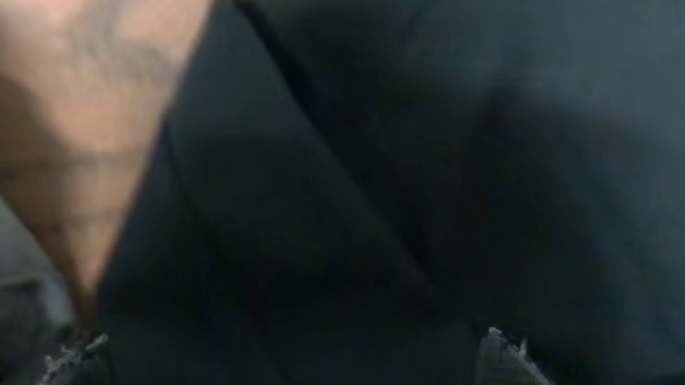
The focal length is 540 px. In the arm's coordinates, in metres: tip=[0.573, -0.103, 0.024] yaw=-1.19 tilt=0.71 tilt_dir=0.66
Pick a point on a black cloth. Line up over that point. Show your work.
Black cloth: pixel (484, 143)
Where the gripper would land: (321, 341)
Offset right in the image ≈ 0.038 m
Offset up in the image ≈ 0.045 m
Image right, in the arm's axes = (cos(yaw), sin(yaw)) = (cos(-1.19), sin(-1.19)) = (0.372, -0.928)
Image up, in the arm's axes = (-sin(yaw), cos(yaw)) = (0.928, 0.372)
Move = offset right × image right + offset up × image up = 0.038 × (0.372, -0.928) + 0.045 × (0.928, 0.372) = (0.056, -0.019) m
New position = tip + move = (0.573, -0.103) + (0.056, -0.019) = (0.629, -0.122) m
Length of the move = √(0.056² + (-0.019)²) = 0.059 m
Lined up before moving (within 0.02 m)? 0.059 ≥ 0.02, so no
